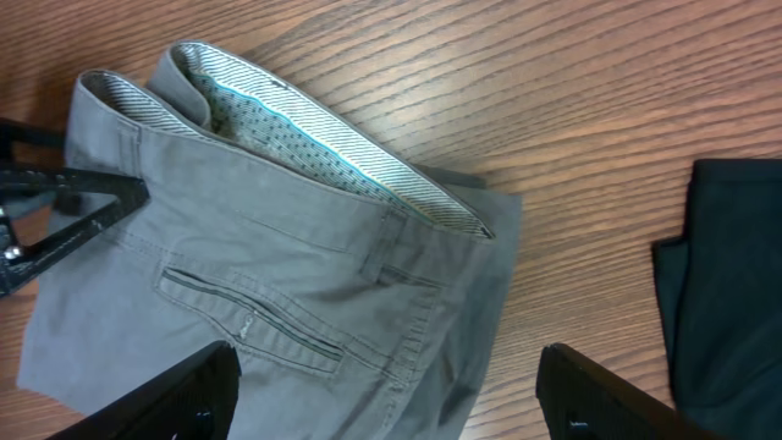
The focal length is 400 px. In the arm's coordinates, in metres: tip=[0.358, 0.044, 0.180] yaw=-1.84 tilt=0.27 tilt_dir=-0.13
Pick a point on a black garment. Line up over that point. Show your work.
Black garment: at (717, 264)
Where the gripper would land: (398, 227)
Error right in the image ≈ 0.213 m
Error up in the image ≈ -0.021 m
Image right, in the arm's axes = (cos(yaw), sin(yaw)) = (cos(-1.84), sin(-1.84)) = (-0.266, -0.964)
Image up, in the arm's axes = (-sin(yaw), cos(yaw)) = (0.964, -0.266)
Move = error right × image right + error up × image up = 0.213 × (-0.266, -0.964) + (-0.021) × (0.964, -0.266) = (-0.077, -0.200) m
Goal = tip + move = (0.358, 0.044) + (-0.077, -0.200) = (0.281, -0.156) m
Distance to move = √((-0.077)² + (-0.200)²) = 0.214 m
Already lined up (within 0.02 m)? 0.214 ≥ 0.02, so no
